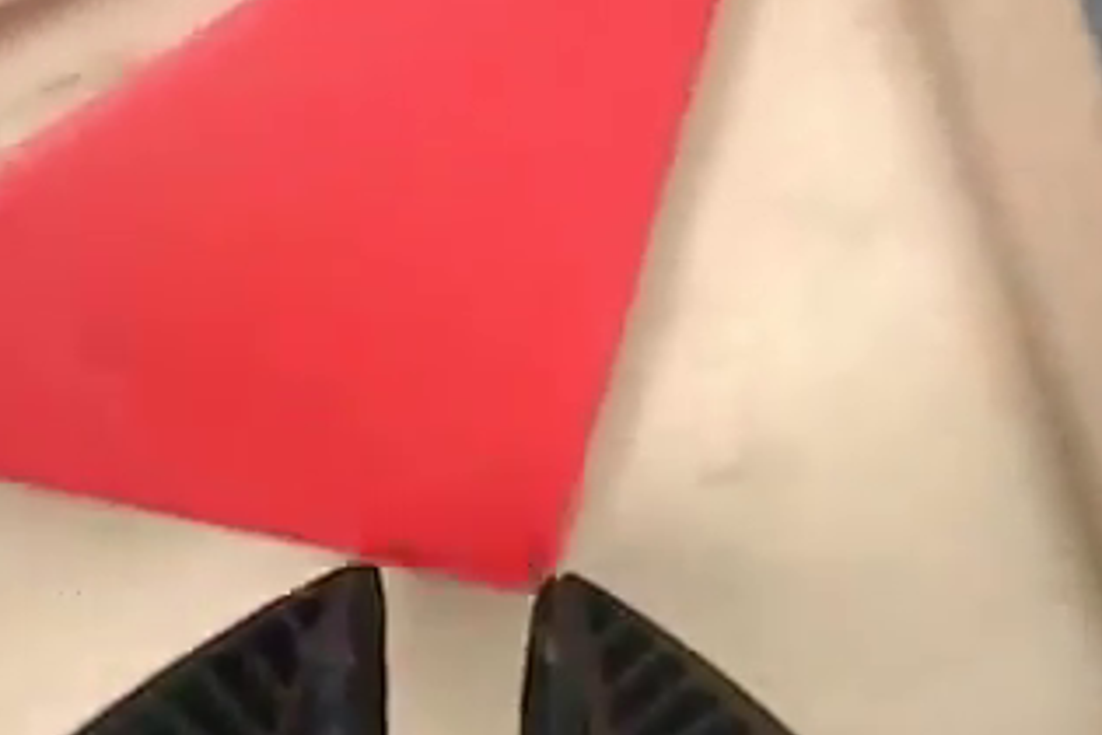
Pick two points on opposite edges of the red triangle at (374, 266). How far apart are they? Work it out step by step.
True size ≈ 4.9 cm
Endpoints: (219, 20), (559, 558)
Size in pixels = √((559 − 219)² + (558 − 20)²) = 636 px
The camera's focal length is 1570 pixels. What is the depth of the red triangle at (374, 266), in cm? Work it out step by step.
Distance from the camera = focal length × true size / size in pixels = 1570 × 4.9 / 636 = 12.1 cm
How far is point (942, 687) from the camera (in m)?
0.14
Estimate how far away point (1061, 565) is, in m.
0.14
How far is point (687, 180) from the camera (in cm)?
12.3
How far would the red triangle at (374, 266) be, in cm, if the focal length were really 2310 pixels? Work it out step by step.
Distance from the camera = focal length × true size / size in pixels = 2310 × 4.9 / 636 = 17.8 cm
